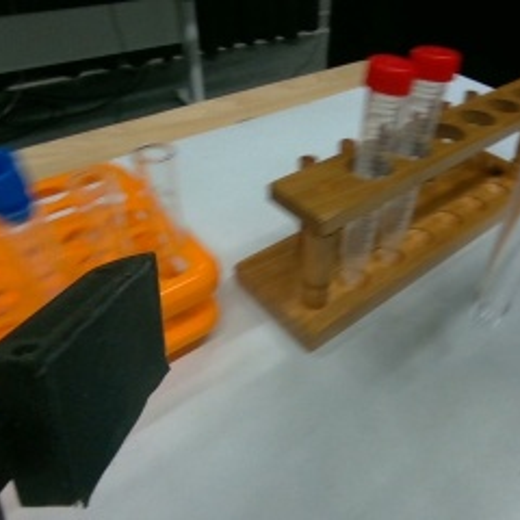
1. Would the wooden rack at (x=462, y=178) be left of centre in a horizontally flipped copy of this image?
Yes.
2. To drag the wooden rack at (x=462, y=178) away from the centre of the photo, which way should it be pulled, left or right?
Right.
